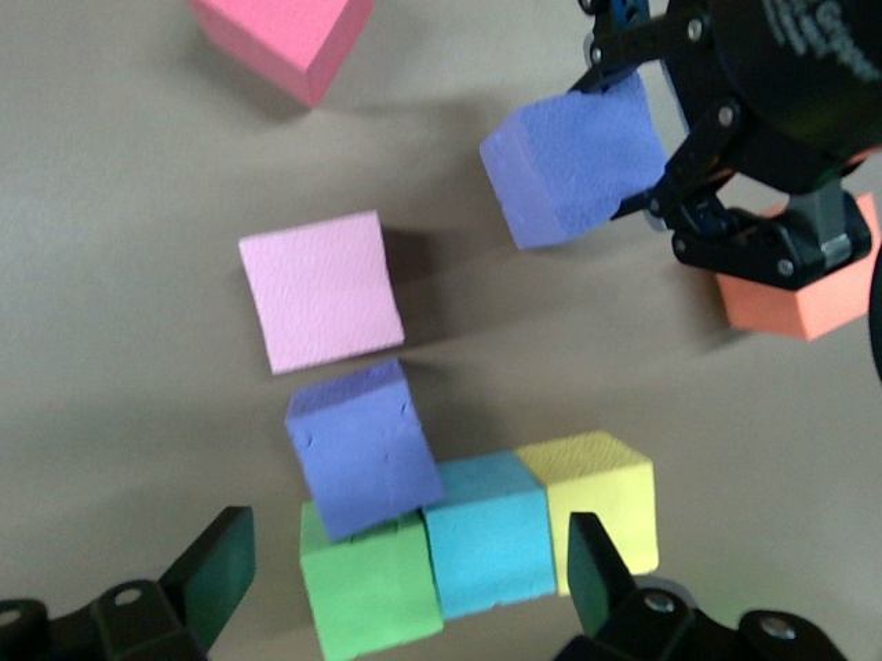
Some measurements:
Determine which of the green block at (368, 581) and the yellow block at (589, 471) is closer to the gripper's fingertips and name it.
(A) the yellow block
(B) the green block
(B)
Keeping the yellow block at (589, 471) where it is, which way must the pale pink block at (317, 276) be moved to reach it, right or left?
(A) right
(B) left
(A)
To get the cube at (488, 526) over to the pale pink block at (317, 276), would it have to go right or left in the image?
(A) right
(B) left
(B)
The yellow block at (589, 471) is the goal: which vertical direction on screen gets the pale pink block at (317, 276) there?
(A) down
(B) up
(A)
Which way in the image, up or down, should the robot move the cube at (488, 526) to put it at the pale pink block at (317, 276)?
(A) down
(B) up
(B)
